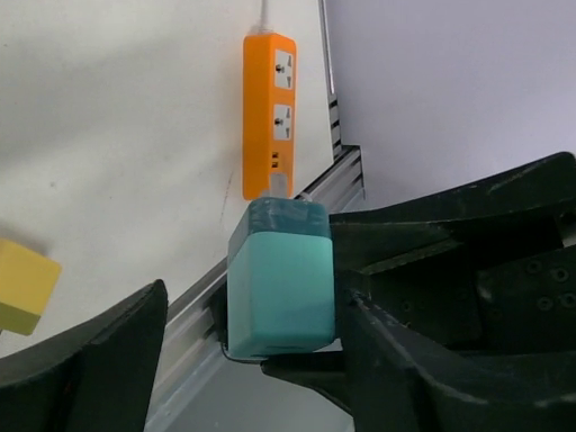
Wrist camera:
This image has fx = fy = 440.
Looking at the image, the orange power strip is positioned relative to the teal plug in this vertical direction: up.
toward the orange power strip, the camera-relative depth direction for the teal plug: farther
